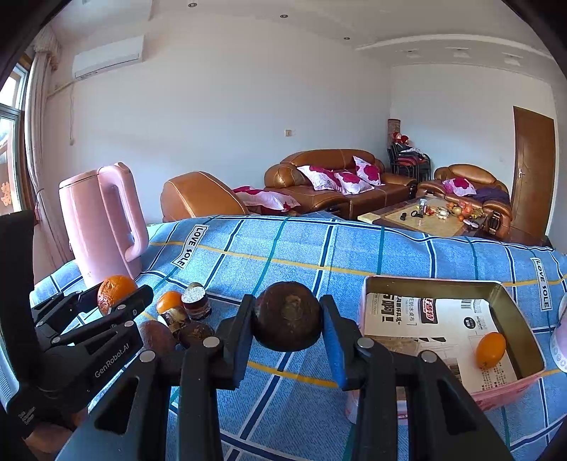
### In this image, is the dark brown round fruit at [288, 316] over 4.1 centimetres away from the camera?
Yes

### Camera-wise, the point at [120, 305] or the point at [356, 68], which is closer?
The point at [120, 305]

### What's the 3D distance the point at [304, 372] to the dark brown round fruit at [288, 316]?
11.4 centimetres

